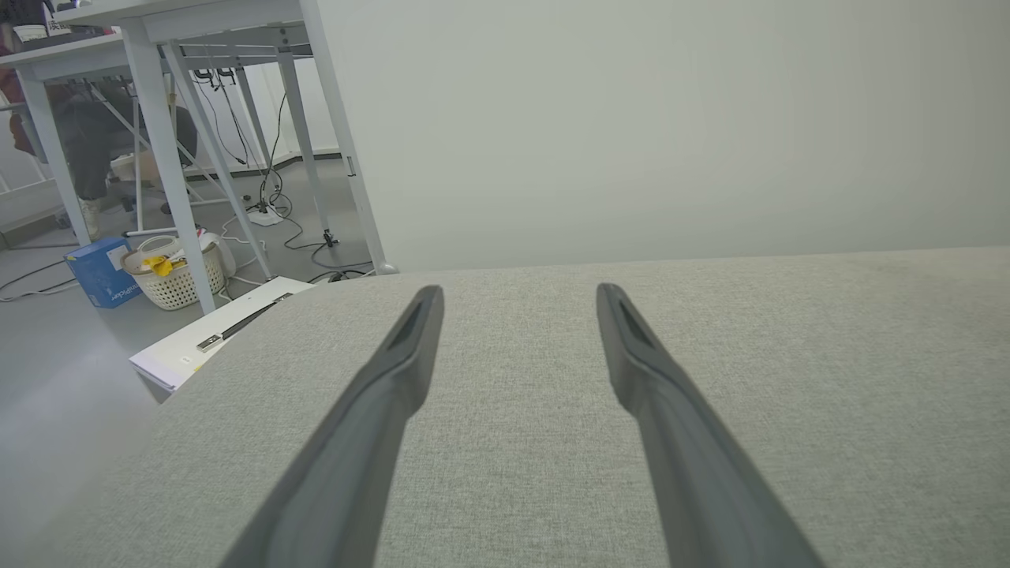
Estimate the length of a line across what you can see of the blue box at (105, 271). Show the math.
Physical size ≈ 18.8 cm
Edges: (93, 243), (119, 303)
Size in pixels = √((119 − 93)² + (303 − 243)²) = 65 px
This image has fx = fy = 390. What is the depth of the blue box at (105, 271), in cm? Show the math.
Distance = focal length × physical size ÷ size in pixels = 390 × 18.8 ÷ 65 = 112.8 cm
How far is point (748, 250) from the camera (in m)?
0.592
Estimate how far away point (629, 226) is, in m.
0.603
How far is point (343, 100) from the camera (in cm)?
57.3
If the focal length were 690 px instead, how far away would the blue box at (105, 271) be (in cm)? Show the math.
Distance = focal length × physical size ÷ size in pixels = 690 × 18.8 ÷ 65 = 199.6 cm
